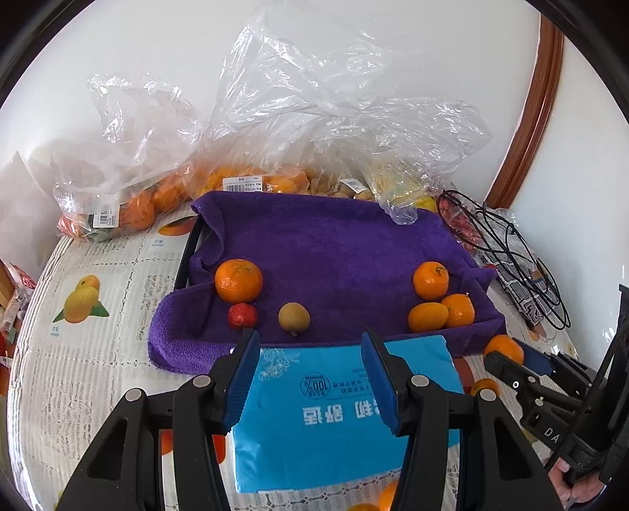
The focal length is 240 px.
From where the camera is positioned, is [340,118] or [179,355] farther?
[340,118]

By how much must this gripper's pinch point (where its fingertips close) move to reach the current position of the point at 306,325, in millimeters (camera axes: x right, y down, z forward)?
(-3, 9, 68)

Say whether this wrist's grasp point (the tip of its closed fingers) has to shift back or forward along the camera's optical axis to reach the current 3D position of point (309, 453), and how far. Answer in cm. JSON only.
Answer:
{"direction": "back", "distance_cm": 3.4}

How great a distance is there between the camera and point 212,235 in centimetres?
24.9

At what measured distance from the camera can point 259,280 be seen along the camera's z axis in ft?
0.679

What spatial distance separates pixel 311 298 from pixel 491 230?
38.5 cm

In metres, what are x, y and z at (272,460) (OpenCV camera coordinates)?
(-0.019, 0.092, 0.091)

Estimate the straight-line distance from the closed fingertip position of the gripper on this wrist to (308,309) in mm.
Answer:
92

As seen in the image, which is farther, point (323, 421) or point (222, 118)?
point (222, 118)

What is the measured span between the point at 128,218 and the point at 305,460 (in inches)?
12.00

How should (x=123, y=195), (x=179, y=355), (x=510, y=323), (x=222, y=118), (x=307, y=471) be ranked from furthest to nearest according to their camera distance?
(x=510, y=323) > (x=123, y=195) > (x=222, y=118) > (x=179, y=355) > (x=307, y=471)

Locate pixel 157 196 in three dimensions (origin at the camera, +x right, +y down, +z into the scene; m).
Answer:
(-0.205, -0.102, 0.265)

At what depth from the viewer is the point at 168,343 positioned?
14.1 cm

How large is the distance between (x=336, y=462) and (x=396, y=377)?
2.54 inches

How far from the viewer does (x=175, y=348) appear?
0.142 meters

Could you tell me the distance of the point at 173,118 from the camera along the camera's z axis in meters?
0.156

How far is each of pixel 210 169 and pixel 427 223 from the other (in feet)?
1.029

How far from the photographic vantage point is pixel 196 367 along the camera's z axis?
0.504 feet

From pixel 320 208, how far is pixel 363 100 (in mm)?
187

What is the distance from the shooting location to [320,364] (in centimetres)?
13.0

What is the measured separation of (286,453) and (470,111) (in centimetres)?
29.9

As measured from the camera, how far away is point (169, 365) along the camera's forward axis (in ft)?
0.518

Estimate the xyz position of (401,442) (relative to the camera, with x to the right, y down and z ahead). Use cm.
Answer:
(5.1, 9.6, 10.5)

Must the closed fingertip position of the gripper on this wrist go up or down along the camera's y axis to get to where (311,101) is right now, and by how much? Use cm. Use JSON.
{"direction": "up", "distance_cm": 14.9}

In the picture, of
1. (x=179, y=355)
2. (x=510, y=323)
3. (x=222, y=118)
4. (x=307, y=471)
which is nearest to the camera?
(x=307, y=471)

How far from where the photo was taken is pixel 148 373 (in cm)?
15.2

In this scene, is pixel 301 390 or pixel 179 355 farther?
pixel 179 355
